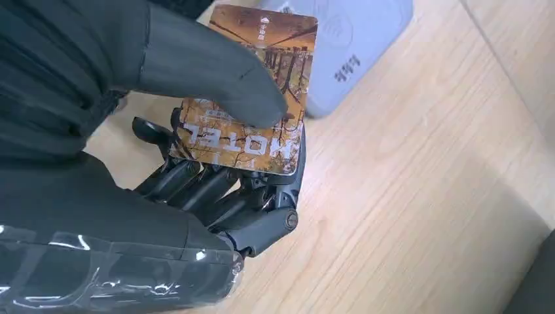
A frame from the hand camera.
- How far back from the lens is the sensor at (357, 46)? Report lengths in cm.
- About 19 cm.
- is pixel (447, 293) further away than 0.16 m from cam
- Yes.
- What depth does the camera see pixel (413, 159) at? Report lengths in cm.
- About 27 cm.
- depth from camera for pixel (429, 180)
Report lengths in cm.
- About 28 cm.
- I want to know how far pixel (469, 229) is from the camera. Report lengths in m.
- About 0.32 m.
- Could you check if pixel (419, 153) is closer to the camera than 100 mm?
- No.
